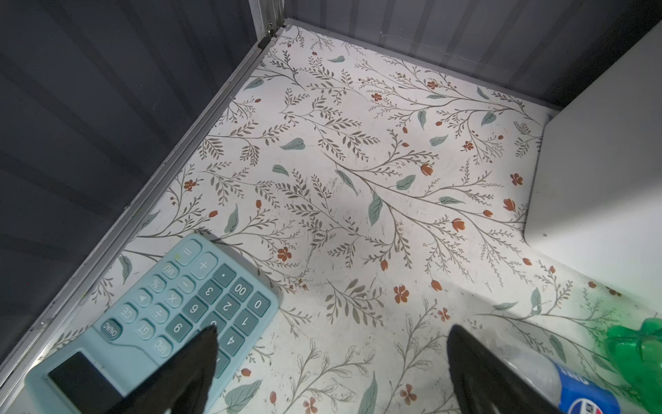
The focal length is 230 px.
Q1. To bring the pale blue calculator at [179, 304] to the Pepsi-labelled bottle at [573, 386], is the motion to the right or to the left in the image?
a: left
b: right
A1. b: right

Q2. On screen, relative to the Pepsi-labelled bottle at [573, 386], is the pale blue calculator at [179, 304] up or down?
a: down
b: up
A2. b: up

